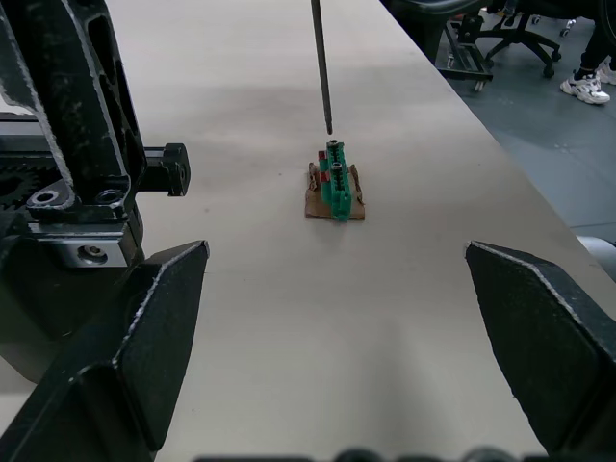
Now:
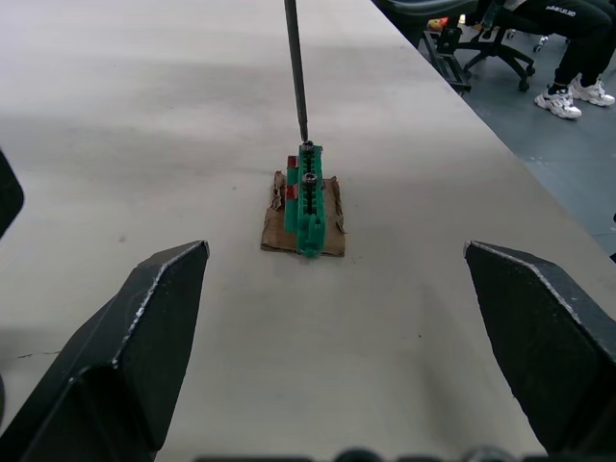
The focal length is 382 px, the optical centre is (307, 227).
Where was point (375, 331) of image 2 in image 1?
[386, 270]
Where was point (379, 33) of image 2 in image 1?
[394, 39]
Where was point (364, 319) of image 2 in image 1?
[378, 262]
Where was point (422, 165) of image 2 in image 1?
[425, 154]
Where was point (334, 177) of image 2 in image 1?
[353, 165]
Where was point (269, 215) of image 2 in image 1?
[308, 194]
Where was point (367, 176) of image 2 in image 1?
[381, 164]
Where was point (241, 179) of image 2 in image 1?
[285, 168]
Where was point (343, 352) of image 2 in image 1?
[363, 282]
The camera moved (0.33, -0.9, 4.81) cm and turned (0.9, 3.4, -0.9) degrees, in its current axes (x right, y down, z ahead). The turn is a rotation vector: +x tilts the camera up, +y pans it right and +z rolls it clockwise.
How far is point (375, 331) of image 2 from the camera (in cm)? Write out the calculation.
In image 1: (386, 270)
Lens distortion: small
With the camera's turn undone = (386, 270) rotated by (-0.9, -3.4, 0.9) degrees = (362, 277)
Parallax in y = 277 - 331 = -54 px
Pixels from centre = 277 - 227 = 50 px
Depth = (focal length * move down - pixels from centre * move ahead) / parallax = (382 * (-0.9) - 50 * 4.81) / (-54) = (-343.8 - 240.5) / (-54) = -584.3 / (-54) = 10.8 cm
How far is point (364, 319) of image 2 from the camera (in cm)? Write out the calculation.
In image 1: (378, 262)
Lens distortion: small
With the camera's turn undone = (378, 262) rotated by (-0.9, -3.4, 0.9) degrees = (354, 269)
Parallax in y = 269 - 319 = -50 px
Pixels from centre = 269 - 227 = 42 px
Depth = (focal length * move down - pixels from centre * move ahead) / parallax = (382 * (-0.9) - 42 * 4.81) / (-50) = (-343.8 - 202.02) / (-50) = -545.82 / (-50) = 10.9 cm
